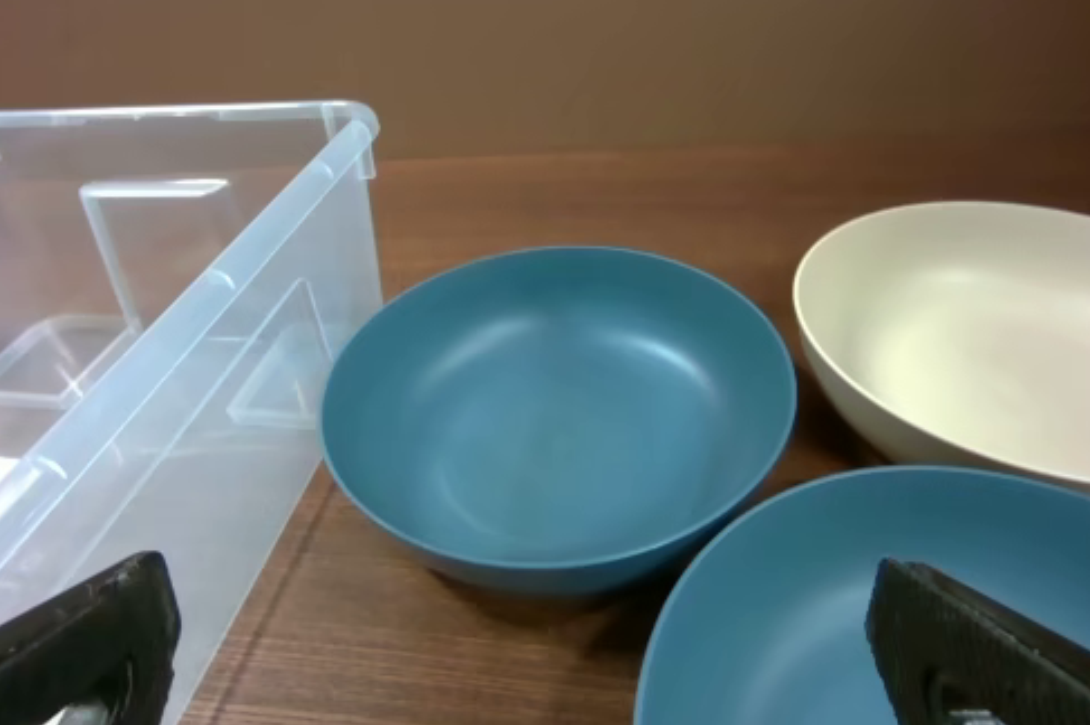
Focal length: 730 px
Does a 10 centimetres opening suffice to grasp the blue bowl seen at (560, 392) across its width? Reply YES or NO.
NO
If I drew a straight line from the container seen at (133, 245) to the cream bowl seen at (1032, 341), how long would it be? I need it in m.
Close to 0.487 metres.
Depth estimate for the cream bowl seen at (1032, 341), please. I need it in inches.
Somewhere near 14.5 inches.
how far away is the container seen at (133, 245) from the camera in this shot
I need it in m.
It's about 0.408 metres away.
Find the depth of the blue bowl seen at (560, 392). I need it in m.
About 0.369 metres from the camera.
